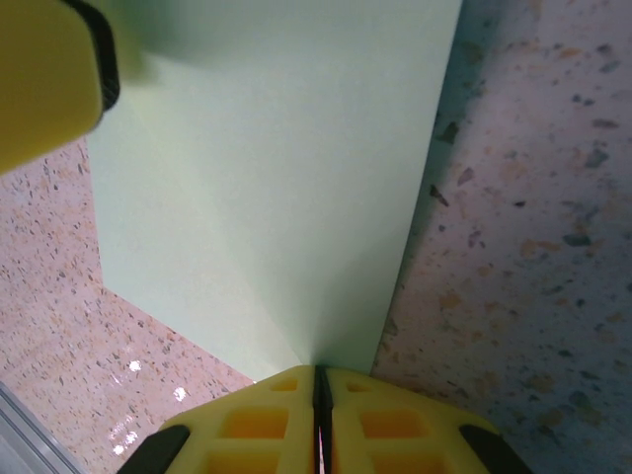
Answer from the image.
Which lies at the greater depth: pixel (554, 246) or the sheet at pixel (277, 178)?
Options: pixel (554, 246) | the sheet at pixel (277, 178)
the sheet at pixel (277, 178)
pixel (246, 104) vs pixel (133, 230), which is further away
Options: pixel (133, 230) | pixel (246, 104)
pixel (133, 230)
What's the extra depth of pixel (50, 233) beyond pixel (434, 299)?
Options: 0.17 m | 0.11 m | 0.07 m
0.07 m
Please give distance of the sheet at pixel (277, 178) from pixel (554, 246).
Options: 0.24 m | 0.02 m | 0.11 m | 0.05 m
0.05 m
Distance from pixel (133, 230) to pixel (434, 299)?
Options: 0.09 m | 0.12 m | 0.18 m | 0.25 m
0.09 m
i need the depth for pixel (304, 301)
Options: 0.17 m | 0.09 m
0.09 m
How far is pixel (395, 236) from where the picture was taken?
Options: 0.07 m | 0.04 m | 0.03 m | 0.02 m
0.07 m
